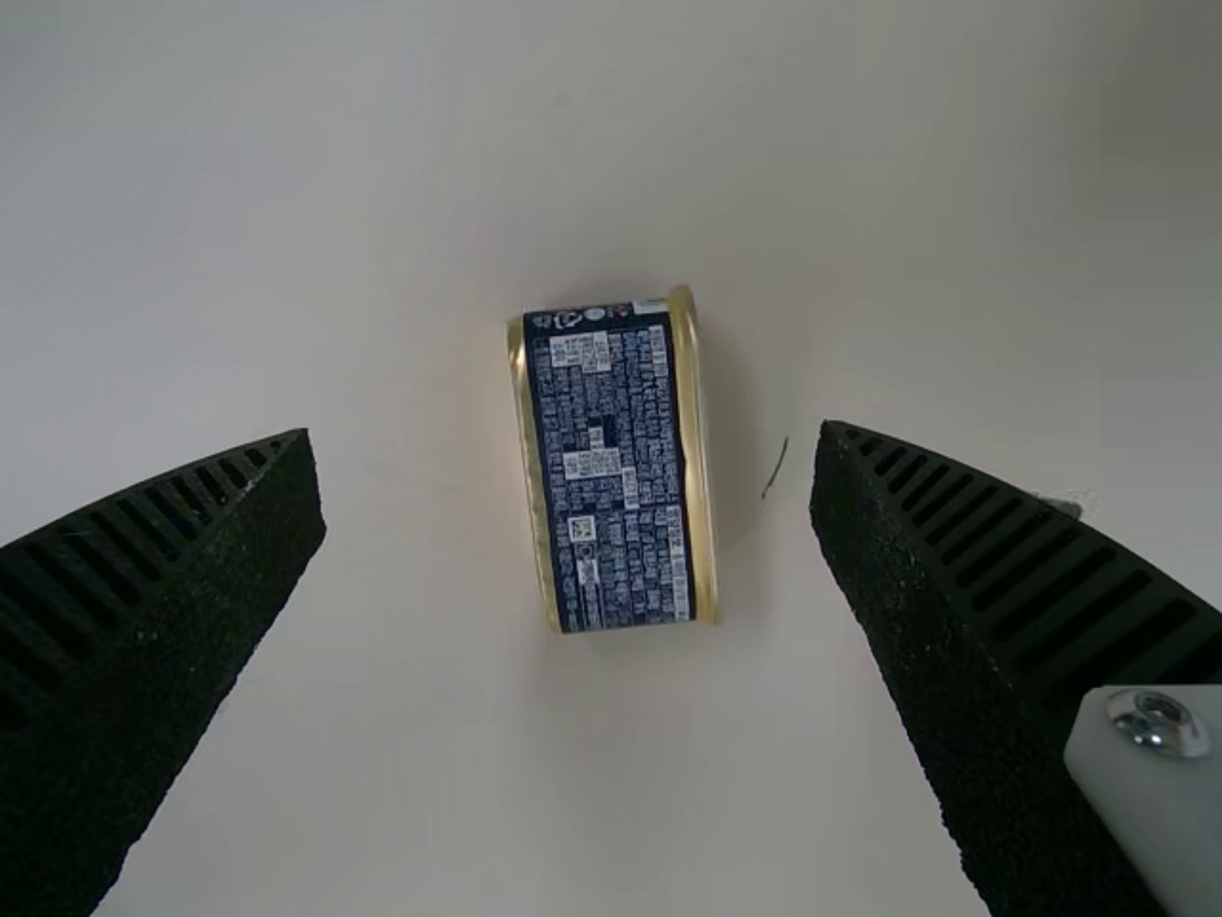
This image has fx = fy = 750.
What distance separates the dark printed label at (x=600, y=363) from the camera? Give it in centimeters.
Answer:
Approximately 19.8 centimeters.
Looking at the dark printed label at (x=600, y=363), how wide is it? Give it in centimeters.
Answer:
Approximately 3.8 centimeters.
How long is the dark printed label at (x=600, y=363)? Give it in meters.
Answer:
Approximately 0.089 meters.
